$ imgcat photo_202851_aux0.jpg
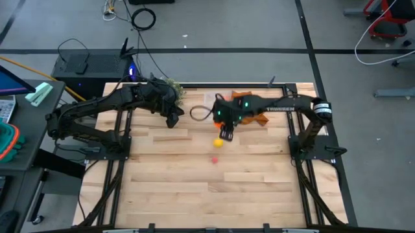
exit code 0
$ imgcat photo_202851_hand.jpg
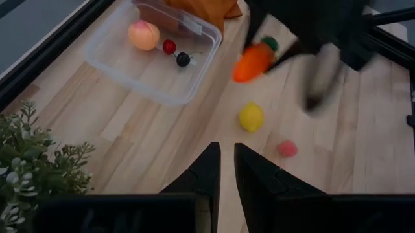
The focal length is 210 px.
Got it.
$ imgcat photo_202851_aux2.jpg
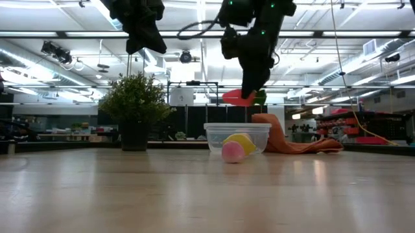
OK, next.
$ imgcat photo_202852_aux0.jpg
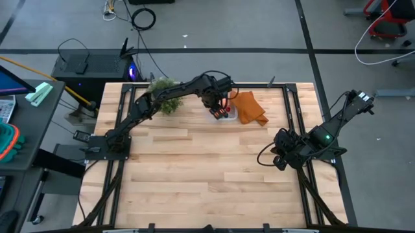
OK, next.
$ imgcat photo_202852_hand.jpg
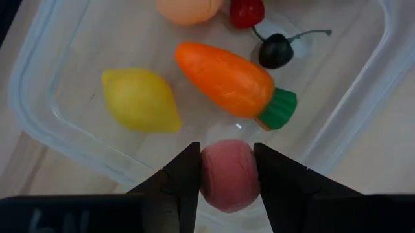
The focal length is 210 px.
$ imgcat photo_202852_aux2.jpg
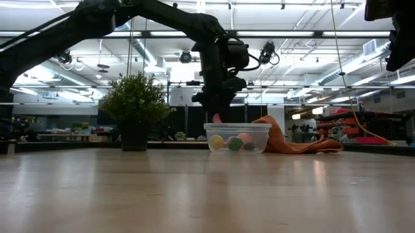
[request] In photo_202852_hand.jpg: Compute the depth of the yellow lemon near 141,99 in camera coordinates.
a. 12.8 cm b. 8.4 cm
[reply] a
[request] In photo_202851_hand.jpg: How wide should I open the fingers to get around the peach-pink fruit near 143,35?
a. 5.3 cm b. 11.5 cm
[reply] a
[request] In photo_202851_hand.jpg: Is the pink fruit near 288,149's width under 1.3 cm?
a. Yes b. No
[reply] b
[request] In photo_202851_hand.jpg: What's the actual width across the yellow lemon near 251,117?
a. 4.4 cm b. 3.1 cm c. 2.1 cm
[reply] a
